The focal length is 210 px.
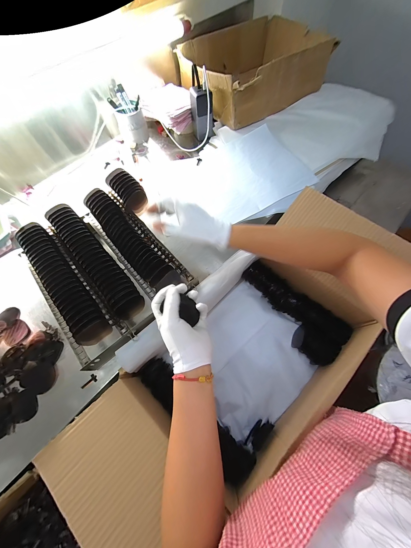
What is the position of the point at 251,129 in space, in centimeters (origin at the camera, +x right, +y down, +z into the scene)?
(15.0, -46.6, 67.2)

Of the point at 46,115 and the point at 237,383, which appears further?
the point at 46,115

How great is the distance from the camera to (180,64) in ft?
2.330

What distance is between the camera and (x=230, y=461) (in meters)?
0.382

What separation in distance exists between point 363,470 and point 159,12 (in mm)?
1090

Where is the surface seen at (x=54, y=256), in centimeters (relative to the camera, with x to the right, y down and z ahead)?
(-28.7, -3.3, 39.6)

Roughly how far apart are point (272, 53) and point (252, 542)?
1322mm

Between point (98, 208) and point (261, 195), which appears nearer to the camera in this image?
point (98, 208)

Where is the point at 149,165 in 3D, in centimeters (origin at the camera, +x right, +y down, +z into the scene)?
(-18.0, -34.7, 66.4)

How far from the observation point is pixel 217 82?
0.600m

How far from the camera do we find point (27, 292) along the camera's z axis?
19.49 inches

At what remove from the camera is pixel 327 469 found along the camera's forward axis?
200 mm

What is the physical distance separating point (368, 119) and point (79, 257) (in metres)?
1.008

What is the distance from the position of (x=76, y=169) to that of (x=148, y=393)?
685mm

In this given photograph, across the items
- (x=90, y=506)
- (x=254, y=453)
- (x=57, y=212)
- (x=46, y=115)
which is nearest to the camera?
(x=90, y=506)

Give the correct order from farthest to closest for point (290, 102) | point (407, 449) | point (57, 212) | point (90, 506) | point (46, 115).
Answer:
point (290, 102), point (46, 115), point (57, 212), point (90, 506), point (407, 449)

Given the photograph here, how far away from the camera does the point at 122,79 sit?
703 mm

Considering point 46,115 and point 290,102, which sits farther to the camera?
point 290,102

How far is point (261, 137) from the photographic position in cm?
64.7

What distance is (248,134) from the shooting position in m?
0.664

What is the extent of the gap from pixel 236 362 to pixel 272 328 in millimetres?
116

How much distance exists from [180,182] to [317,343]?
1.825 feet

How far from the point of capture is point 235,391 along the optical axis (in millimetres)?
454
